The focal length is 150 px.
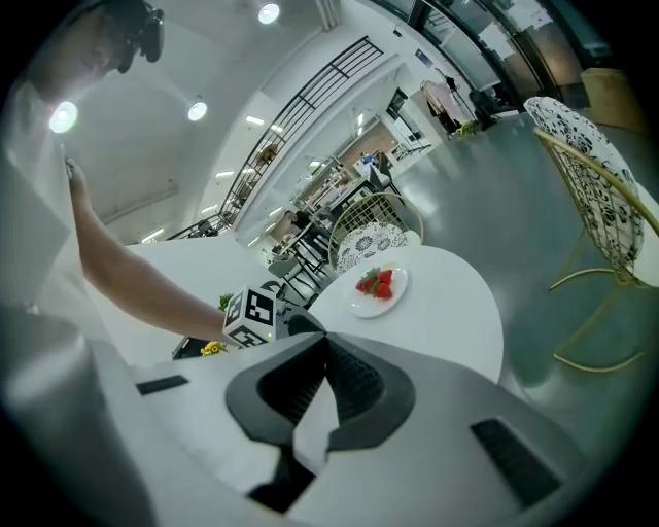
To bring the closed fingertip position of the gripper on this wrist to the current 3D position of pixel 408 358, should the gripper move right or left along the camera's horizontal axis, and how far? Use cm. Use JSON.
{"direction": "right", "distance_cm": 4.5}

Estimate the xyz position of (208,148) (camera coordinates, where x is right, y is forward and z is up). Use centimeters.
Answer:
(-369.7, 342.4, 341.3)

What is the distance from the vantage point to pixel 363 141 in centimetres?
484.6

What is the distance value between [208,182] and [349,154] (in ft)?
17.030

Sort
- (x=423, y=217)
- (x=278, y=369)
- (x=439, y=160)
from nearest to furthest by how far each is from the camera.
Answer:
(x=278, y=369)
(x=423, y=217)
(x=439, y=160)

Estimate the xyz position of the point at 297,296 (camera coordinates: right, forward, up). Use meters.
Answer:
(-0.574, 2.700, -0.664)

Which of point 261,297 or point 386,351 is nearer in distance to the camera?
point 386,351

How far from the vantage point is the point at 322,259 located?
3.255m

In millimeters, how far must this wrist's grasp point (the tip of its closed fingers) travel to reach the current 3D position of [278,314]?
201

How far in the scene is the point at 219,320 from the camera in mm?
239

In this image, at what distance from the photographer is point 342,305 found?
1.232ft

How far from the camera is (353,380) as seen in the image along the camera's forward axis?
0.068 meters

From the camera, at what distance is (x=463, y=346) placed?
0.129 meters

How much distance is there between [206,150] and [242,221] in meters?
2.656

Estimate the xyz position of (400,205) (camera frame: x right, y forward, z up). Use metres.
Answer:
(1.204, 2.426, 0.929)

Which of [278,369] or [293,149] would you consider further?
[293,149]

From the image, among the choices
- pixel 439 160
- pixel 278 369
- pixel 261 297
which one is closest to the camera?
pixel 278 369

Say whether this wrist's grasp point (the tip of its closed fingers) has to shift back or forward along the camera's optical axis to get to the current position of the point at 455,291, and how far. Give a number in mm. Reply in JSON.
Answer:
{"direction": "forward", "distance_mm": 78}

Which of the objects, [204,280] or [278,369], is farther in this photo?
[204,280]

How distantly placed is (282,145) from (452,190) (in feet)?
14.032

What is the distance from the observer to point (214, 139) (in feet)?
10.818

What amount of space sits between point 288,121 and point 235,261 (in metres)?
4.046

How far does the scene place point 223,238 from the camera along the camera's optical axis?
3.693m

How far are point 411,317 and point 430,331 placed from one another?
41mm

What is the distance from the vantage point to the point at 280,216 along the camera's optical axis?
197.51 inches

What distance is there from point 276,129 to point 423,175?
4.187 metres

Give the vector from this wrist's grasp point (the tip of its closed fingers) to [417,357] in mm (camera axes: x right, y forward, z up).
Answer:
(49, -45, 6)
